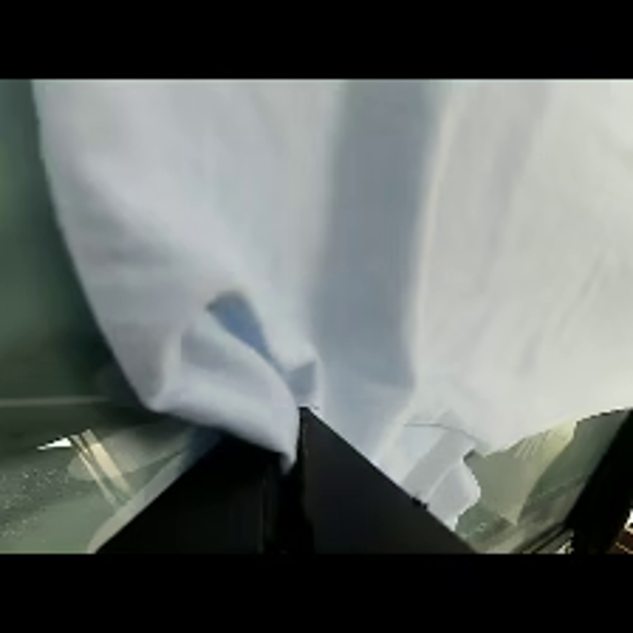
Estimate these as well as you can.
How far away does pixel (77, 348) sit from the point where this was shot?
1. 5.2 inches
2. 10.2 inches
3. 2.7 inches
1
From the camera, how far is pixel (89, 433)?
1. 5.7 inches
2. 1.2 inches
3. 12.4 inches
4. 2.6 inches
1
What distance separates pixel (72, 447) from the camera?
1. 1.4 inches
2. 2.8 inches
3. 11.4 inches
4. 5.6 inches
4
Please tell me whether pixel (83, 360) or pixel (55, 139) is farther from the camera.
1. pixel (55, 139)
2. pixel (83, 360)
2
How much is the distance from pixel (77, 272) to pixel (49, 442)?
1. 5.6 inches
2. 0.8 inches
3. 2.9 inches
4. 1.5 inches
4
